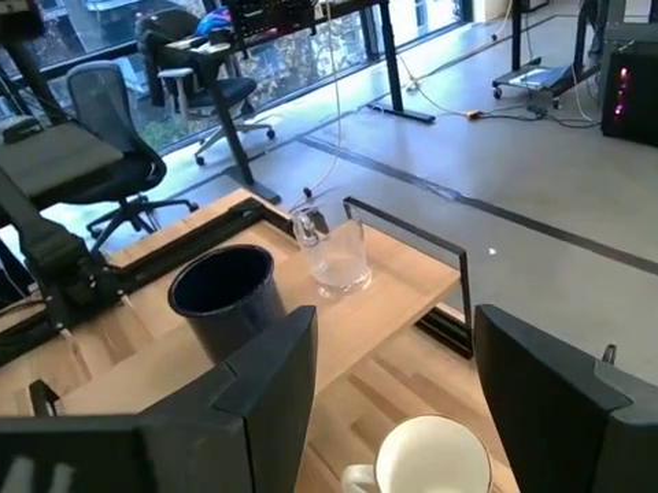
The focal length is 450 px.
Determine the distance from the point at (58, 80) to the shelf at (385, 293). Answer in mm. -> 3452 millimetres.
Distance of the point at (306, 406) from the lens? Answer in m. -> 0.091 metres.
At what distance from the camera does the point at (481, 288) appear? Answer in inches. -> 74.5 inches.
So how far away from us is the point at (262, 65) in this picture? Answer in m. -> 3.872 metres.
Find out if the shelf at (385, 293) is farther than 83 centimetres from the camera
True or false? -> False.
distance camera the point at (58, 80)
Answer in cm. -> 312.0 centimetres.
